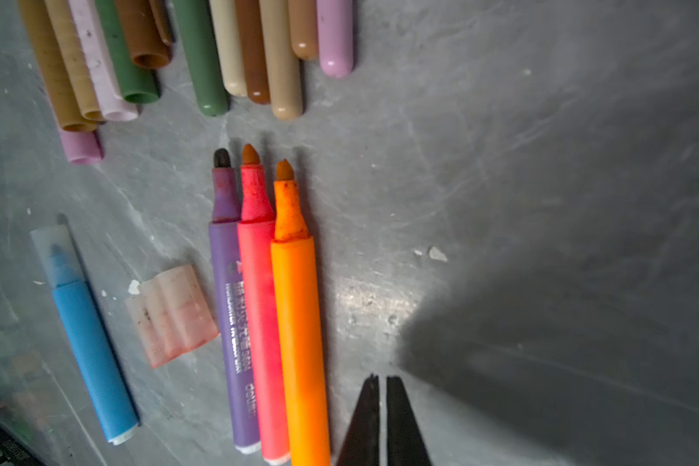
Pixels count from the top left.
Of the orange marker at x=292, y=246 and the blue marker at x=53, y=245, which is a longer way from the camera?
The blue marker.
From the image, estimate how long the blue marker at x=53, y=245 really is. In meters, please.
~0.132 m.
